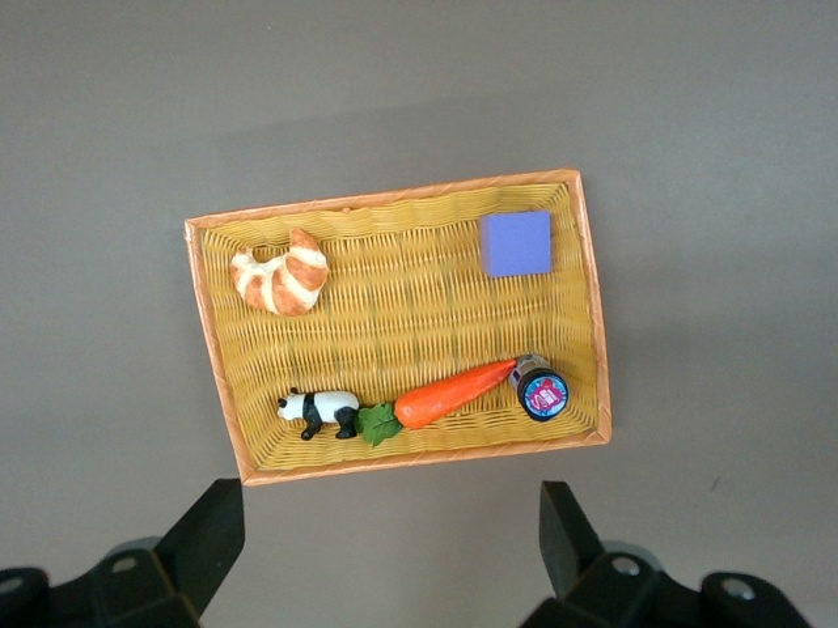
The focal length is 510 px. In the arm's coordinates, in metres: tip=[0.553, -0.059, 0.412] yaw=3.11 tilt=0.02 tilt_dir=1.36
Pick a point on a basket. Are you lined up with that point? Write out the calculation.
Basket: pixel (409, 313)
Going straight down, the gripper lands at: (415, 336)
Offset right in the image ≈ -0.006 m
Offset up in the image ≈ 0.026 m
Image right, in the arm's axes = (cos(yaw), sin(yaw)) = (cos(3.11), sin(3.11)) = (-1.000, 0.032)
Image up, in the arm's axes = (-sin(yaw), cos(yaw)) = (-0.032, -1.000)
Move = offset right × image right + offset up × image up = -0.006 × (-1.000, 0.032) + 0.026 × (-0.032, -1.000) = (0.005, -0.026) m
New position = tip + move = (0.553, -0.059) + (0.005, -0.026) = (0.558, -0.085) m
Distance to move = √(0.005² + (-0.026)²) = 0.026 m
Lined up (within 0.02 m)? 0.026 ≥ 0.02, so no
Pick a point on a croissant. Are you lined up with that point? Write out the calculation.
Croissant: pixel (283, 287)
Going straight down, the gripper lands at: (415, 336)
Offset right in the image ≈ -0.132 m
Offset up in the image ≈ 0.061 m
Image right, in the arm's axes = (cos(yaw), sin(yaw)) = (cos(3.11), sin(3.11)) = (-1.000, 0.032)
Image up, in the arm's axes = (-sin(yaw), cos(yaw)) = (-0.032, -1.000)
Move = offset right × image right + offset up × image up = -0.132 × (-1.000, 0.032) + 0.061 × (-0.032, -1.000) = (0.130, -0.065) m
New position = tip + move = (0.553, -0.059) + (0.130, -0.065) = (0.683, -0.124) m
Distance to move = √(0.130² + (-0.065)²) = 0.145 m
Lined up (within 0.02 m)? 0.145 ≥ 0.02, so no
